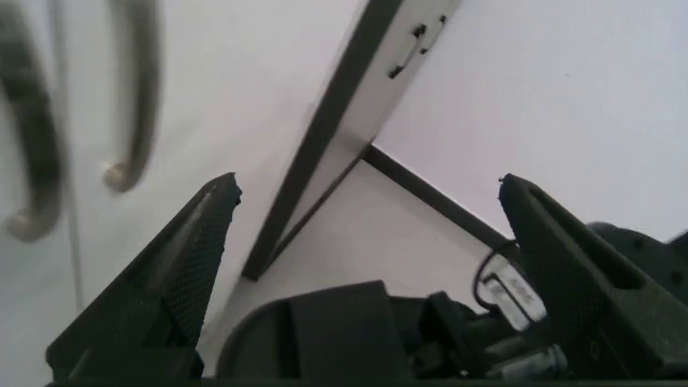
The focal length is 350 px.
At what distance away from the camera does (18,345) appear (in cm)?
20.8
